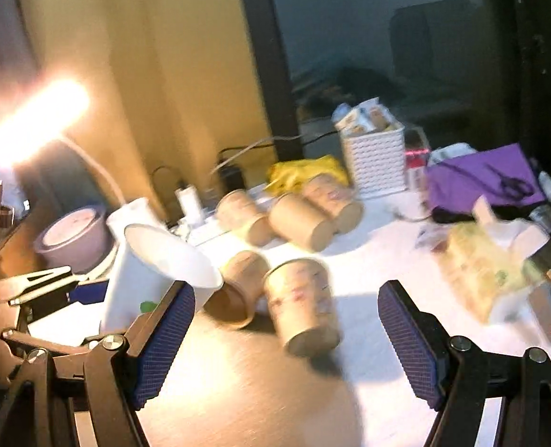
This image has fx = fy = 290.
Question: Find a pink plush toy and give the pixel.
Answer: Not in view

